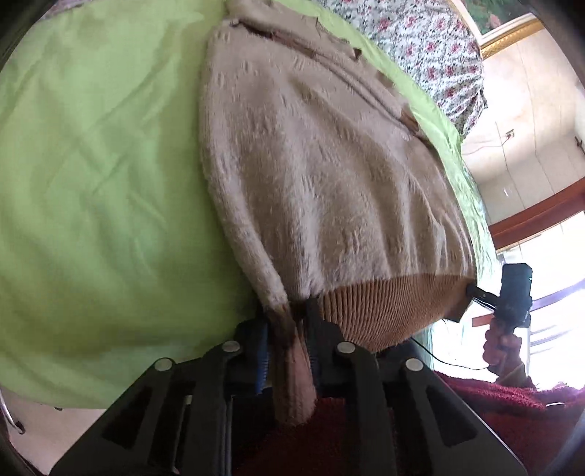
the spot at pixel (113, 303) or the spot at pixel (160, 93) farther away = the spot at pixel (160, 93)
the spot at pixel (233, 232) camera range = 11 cm
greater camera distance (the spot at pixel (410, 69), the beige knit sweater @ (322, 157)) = the spot at pixel (410, 69)
